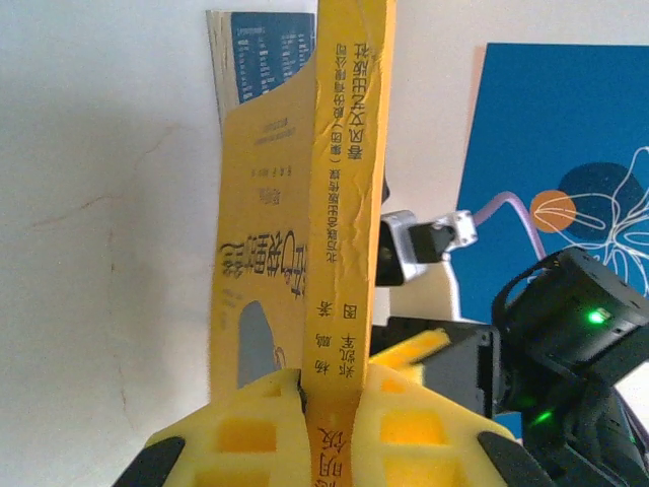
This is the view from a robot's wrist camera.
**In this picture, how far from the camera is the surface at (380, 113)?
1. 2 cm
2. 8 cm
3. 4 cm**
2

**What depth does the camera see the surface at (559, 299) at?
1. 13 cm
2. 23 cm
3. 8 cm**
2

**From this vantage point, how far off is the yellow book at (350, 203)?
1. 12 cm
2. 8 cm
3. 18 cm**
2

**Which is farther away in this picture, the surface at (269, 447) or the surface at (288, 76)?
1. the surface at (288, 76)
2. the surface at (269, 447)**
1

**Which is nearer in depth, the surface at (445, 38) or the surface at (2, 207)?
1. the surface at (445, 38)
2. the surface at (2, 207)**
2

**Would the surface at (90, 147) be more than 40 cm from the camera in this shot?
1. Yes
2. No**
2

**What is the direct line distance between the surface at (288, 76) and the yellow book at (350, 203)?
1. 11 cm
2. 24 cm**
2

